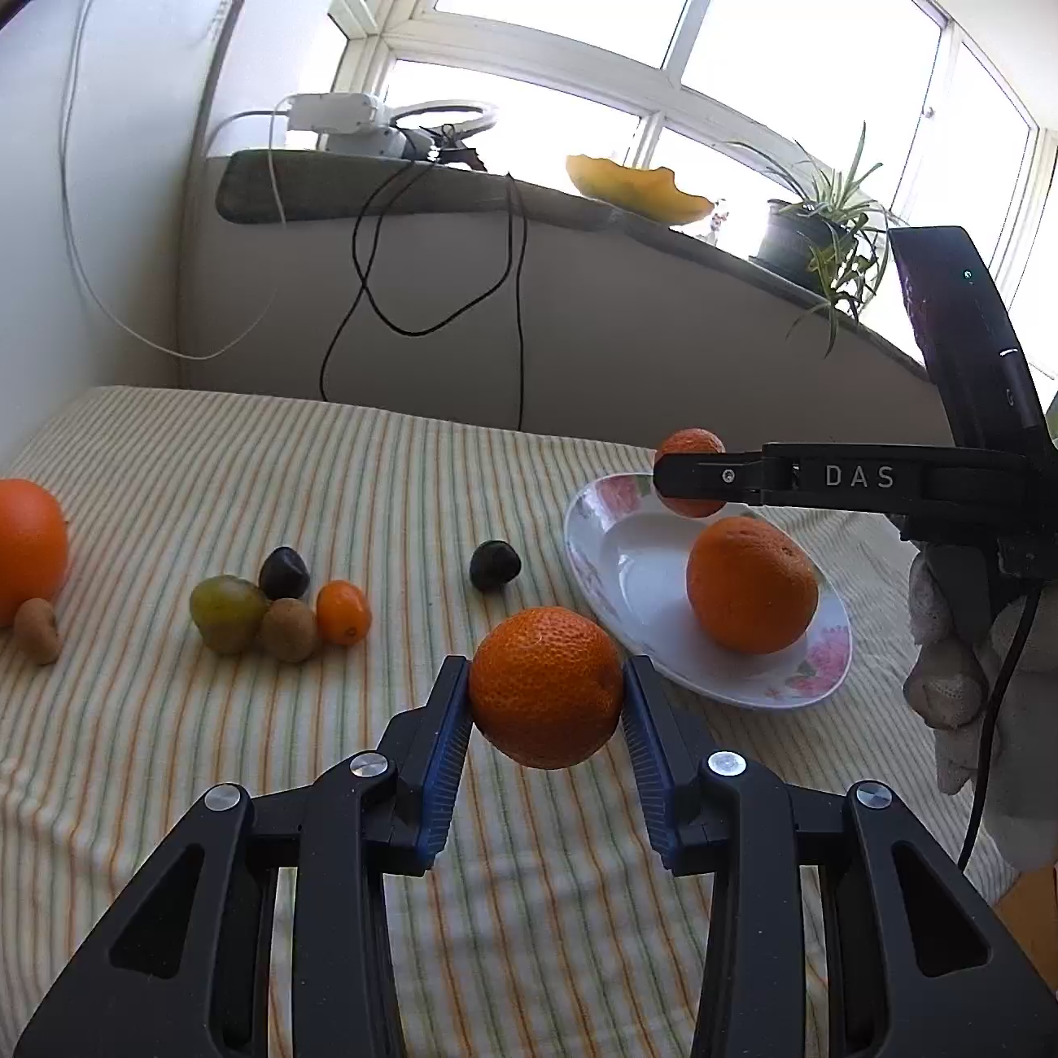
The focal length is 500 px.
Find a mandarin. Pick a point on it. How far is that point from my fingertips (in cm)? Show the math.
Where the fingertips would meet: at (547, 671), depth ≈ 13.1 cm
Mandarin: at (546, 676), depth ≈ 9.9 cm
Forward = object depth - fingertip depth = 9.9 - 13.1 = -3.2 cm
Right of the fingertips ≈ 0.0 cm
Down from the fingertips ≈ -0.7 cm
Total distance = sqrt(forward^2 + right^2 + down^2) = sqrt((-3.2)^2 + 0.0^2 + (-0.7)^2) = 3.3 cm
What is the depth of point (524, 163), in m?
0.992
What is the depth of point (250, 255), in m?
0.394
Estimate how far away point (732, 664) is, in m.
0.239
